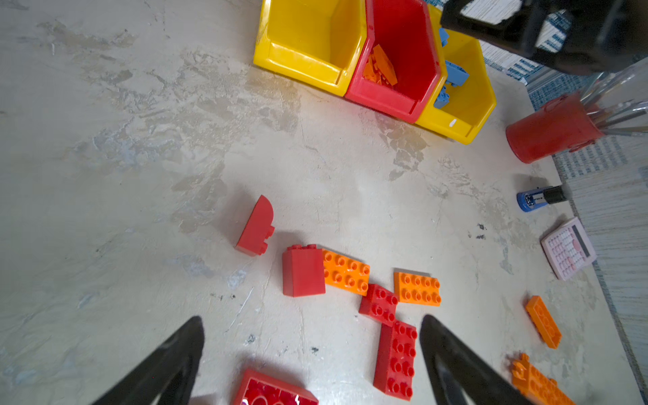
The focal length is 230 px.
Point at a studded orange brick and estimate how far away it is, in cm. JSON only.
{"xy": [345, 272], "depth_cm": 24.7}
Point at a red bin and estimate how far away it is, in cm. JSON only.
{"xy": [399, 27], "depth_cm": 38.3}
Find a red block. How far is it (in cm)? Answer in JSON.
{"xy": [260, 230], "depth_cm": 20.2}
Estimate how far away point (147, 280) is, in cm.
18.6
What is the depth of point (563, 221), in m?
0.49
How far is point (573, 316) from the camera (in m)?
0.41
